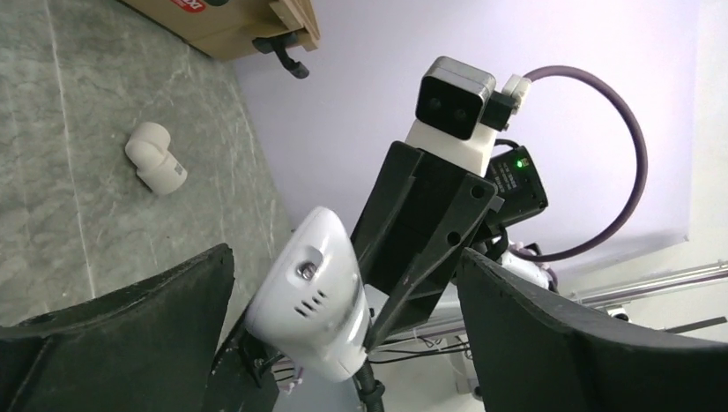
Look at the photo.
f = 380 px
Is the separation between the surface at (x=243, y=368) and the camera under 40 in?
Answer:
yes
Is the separation between the surface at (x=493, y=53) and the camera under 22 in?
Answer:
no
Is the separation between the surface at (x=134, y=30) and the camera under 30 in?
Answer:
yes
Is the separation between the surface at (x=40, y=163) and the camera under 20 in?
Answer:
yes
Is the separation between the surface at (x=135, y=68) and the camera under 10 in?
Answer:
no
Is the separation between the surface at (x=176, y=302) and the camera under 2 in?
Answer:
no
Measure how far the surface at (x=40, y=163) and the surface at (x=176, y=302) are from each other. Reply in plain English.
Answer:
Around 10.2 in.
